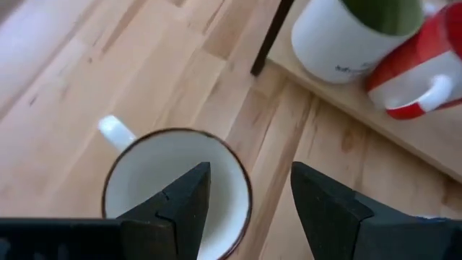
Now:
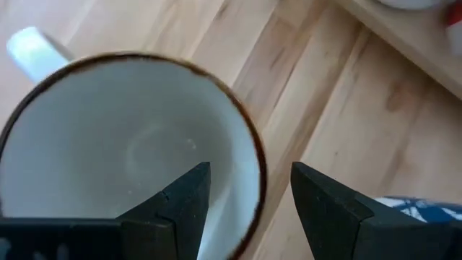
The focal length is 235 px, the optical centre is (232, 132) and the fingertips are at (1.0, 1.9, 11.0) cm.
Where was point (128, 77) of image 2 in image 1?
[170, 142]
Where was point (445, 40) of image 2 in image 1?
[369, 101]
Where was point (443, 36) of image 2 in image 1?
[367, 99]
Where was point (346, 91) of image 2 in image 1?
[310, 138]
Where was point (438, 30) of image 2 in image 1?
[362, 95]
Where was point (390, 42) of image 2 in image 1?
[332, 104]
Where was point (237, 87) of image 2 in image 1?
[230, 140]
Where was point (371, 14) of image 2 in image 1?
[316, 88]
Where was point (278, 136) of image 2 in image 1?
[262, 175]
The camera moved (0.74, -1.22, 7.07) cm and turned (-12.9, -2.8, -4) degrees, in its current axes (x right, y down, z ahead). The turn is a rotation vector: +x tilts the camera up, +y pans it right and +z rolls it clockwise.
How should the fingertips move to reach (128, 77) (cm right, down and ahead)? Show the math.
Match in image 1: (170, 142)
Lens distortion: small
With the camera's turn undone = (170, 142) rotated by (12.9, 2.8, 4) degrees = (182, 85)
Parallax in x = 182 − 128 = 54 px
Pixels from centre = 182 − 232 = -50 px
Depth = (focal length × move right − pixels from centre × move ahead) / parallax = (235 × 0.74 − (-50) × 7.07) / 54 = (173.9 − (-353.5)) / 54 = 527.4 / 54 = 9.8 cm
Right of the camera = (x − centre x) × depth / focal length = (128 − 232) × 9.8 / 235 = -4.3 cm
Down from the camera = (y − centre y) × depth / focal length = (77 − 132) × 9.8 / 235 = -2.3 cm
From the fingertips = (right, down, depth) − fingertips = (-4.3, -2.3, 9.8) − (1.0, 1.9, 11.0) = (-5.3, -4.2, -1.2) cm
Between the fingers? no
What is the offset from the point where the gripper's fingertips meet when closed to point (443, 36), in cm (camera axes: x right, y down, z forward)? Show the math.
Match in image 1: (367, 99)
Lens distortion: small
With the camera's turn undone = (367, 99) rotated by (12.9, 2.8, 4) degrees = (395, 51)
Parallax in x = 395 − 443 = -48 px
Pixels from centre = 395 − 232 = 163 px
Depth = (focal length × move right − pixels from centre × move ahead) / parallax = (235 × 0.74 − 163 × 7.07) / (-48) = (173.9 − 1152.41) / (-48) = -978.51 / (-48) = 20.4 cm
Right of the camera ≈ 18.6 cm
Down from the camera ≈ -8.4 cm
From the fingertips = (right, down, depth) − fingertips = (18.6, -8.4, 20.4) − (1.0, 1.9, 11.0) = (17.6, -10.3, 9.4) cm
Between the fingers? no
